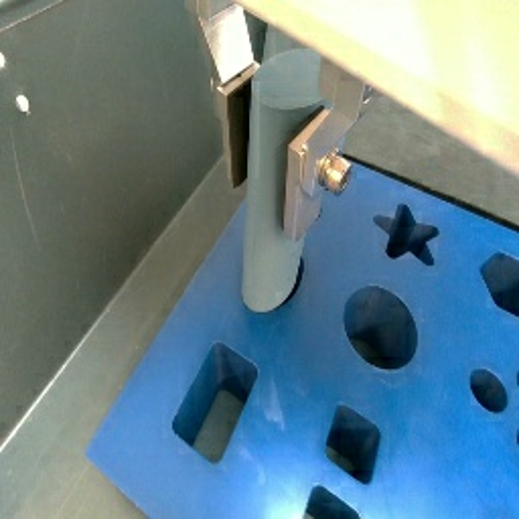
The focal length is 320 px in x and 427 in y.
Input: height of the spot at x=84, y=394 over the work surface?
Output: 0 cm
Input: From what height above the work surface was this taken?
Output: 21 cm
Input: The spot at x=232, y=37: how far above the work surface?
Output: 16 cm
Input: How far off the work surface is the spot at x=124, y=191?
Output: 4 cm
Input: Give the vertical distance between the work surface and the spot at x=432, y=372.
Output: 4 cm
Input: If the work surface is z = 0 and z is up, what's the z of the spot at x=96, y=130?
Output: 8 cm
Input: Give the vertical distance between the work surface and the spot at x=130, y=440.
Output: 5 cm
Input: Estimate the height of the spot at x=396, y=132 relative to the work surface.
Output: 2 cm
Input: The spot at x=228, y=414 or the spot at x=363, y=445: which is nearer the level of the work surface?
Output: The spot at x=228, y=414
